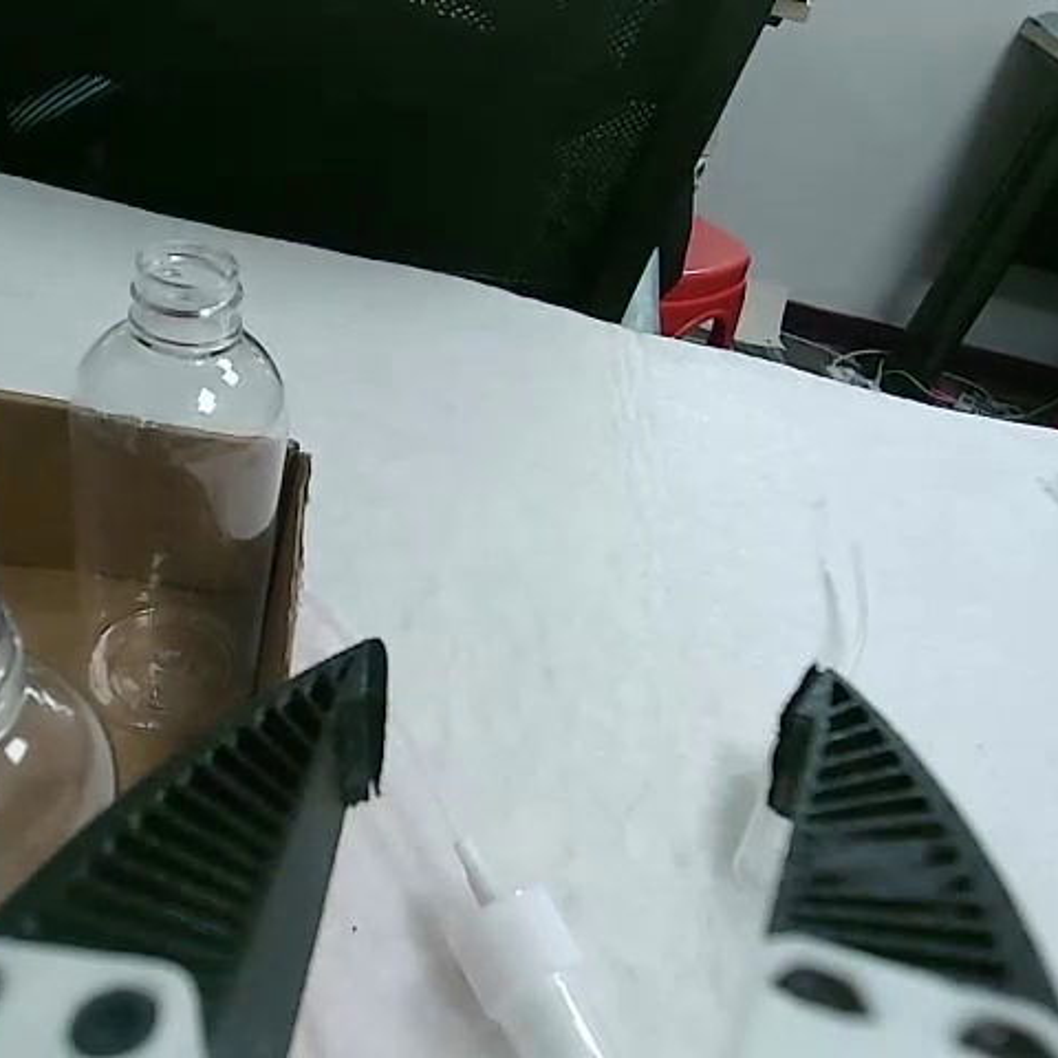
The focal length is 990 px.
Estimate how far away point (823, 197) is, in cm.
176.5
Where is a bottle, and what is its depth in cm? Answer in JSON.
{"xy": [179, 395], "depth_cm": 17.4}
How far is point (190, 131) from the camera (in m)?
0.515
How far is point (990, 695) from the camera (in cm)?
30.4
